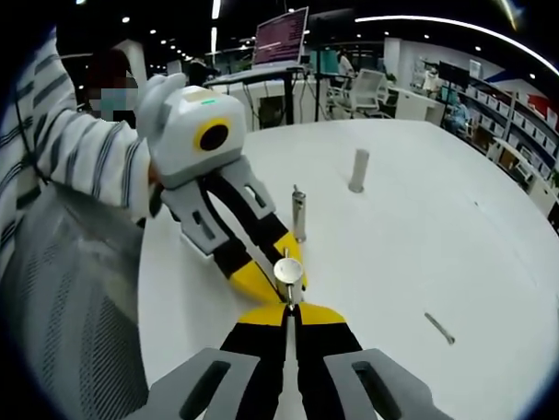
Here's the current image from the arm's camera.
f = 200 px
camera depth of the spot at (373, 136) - 47.4 centimeters
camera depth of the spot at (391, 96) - 260.7 centimeters
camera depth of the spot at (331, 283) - 17.9 centimeters
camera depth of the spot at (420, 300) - 14.7 centimeters
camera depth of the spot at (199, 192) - 14.6 centimeters
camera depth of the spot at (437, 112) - 229.4 centimeters
